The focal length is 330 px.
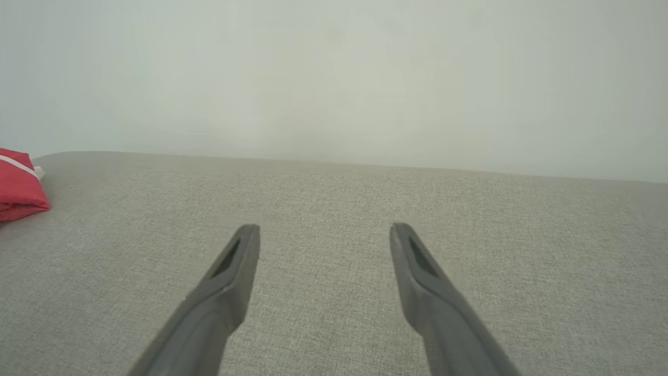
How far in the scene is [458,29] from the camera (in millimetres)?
419

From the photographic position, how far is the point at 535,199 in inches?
12.10

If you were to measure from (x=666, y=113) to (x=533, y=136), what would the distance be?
0.158 meters

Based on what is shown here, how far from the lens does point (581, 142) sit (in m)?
0.450

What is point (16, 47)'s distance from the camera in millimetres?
609

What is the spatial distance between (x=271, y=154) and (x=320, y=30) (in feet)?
0.751

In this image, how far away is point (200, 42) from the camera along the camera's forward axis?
51.4 cm

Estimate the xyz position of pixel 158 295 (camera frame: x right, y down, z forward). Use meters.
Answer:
(-0.129, 0.079, 0.233)

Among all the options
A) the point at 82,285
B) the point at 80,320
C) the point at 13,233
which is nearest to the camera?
the point at 80,320

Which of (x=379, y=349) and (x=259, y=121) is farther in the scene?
(x=259, y=121)

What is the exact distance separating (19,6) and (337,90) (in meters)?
0.602

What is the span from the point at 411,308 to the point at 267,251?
0.195m

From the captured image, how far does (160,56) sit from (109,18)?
10.2 cm

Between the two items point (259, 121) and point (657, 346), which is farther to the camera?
point (259, 121)

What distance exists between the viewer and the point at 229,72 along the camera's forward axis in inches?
20.81

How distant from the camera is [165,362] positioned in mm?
59

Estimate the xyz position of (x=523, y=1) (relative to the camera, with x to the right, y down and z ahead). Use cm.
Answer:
(22.6, -22.2, 38.5)

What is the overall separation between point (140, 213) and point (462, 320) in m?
0.336

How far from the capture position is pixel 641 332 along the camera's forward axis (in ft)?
0.616

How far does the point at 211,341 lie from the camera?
69mm

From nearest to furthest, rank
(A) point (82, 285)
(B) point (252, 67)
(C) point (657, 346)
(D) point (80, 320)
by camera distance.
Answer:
1. (C) point (657, 346)
2. (D) point (80, 320)
3. (A) point (82, 285)
4. (B) point (252, 67)

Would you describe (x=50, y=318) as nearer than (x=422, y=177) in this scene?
Yes

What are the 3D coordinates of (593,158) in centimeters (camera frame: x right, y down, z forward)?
(37.0, -4.3, 45.8)
